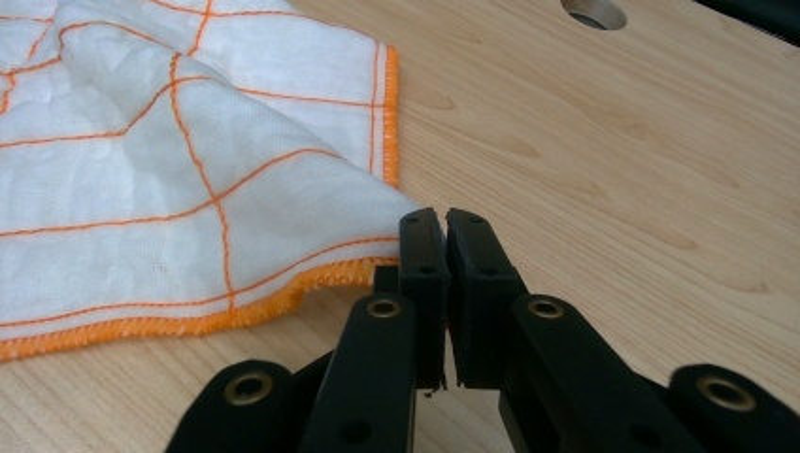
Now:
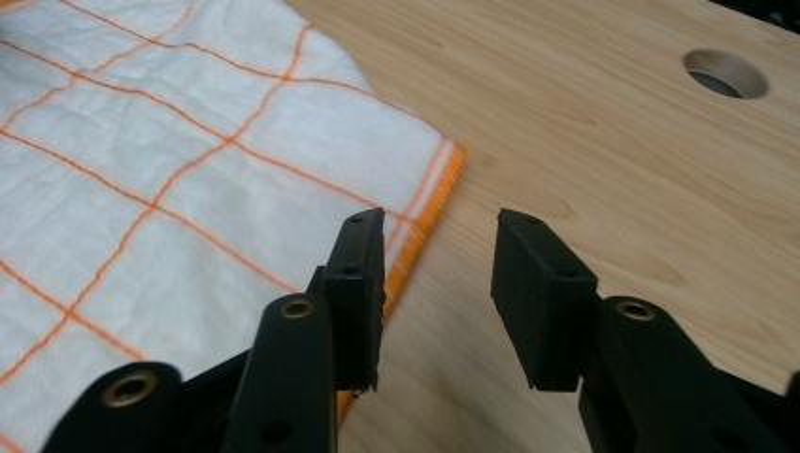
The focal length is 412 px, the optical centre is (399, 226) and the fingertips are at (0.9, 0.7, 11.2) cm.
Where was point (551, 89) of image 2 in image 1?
[447, 15]
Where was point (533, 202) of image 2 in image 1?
[423, 98]
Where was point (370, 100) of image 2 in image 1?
[307, 21]
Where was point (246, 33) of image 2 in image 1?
out of view
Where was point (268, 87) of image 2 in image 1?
[196, 23]
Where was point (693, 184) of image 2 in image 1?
[555, 89]
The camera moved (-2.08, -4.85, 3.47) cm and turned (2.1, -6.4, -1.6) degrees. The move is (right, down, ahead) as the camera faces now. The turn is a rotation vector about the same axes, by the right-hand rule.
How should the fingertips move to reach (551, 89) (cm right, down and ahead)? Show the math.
In image 1: (447, 15)
Lens distortion: small
With the camera's turn undone = (447, 15) rotated by (-2.1, 6.4, 1.6) degrees = (499, 32)
Disparity in y = 32 - 89 = -57 px
Pixels from centre = 32 - 226 = -194 px
Depth = (focal length * move down - pixels from centre * move ahead) / disparity = (412 * (-4.85) - (-194) * 3.47) / (-57) = (-1998.2 - (-673.18)) / (-57) = -1325.02 / (-57) = 23.2 cm
Right of the camera = (x - centre x) * depth / focal length = (551 - 399) * 23.2 / 412 = 8.6 cm
Down from the camera = (y - centre y) * depth / focal length = (89 - 226) * 23.2 / 412 = -7.7 cm
From the fingertips = (right, down, depth) - fingertips = (8.6, -7.7, 23.2) - (0.9, 0.7, 11.2) = (7.7, -8.4, 12.0) cm
Between the fingers? no
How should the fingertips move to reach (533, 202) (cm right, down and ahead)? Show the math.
In image 1: (423, 98)
Lens distortion: small
With the camera's turn undone = (423, 98) rotated by (-2.1, 6.4, 1.6) degrees = (473, 114)
Disparity in y = 114 - 202 = -88 px
Pixels from centre = 114 - 226 = -112 px
Depth = (focal length * move down - pixels from centre * move ahead) / disparity = (412 * (-4.85) - (-112) * 3.47) / (-88) = (-1998.2 - (-388.64)) / (-88) = -1609.56 / (-88) = 18.3 cm
Right of the camera = (x - centre x) * depth / focal length = (533 - 399) * 18.3 / 412 = 6.0 cm
Down from the camera = (y - centre y) * depth / focal length = (202 - 226) * 18.3 / 412 = -1.1 cm
From the fingertips = (right, down, depth) - fingertips = (6.0, -1.1, 18.3) - (0.9, 0.7, 11.2) = (5.1, -1.8, 7.1) cm
Between the fingers? no
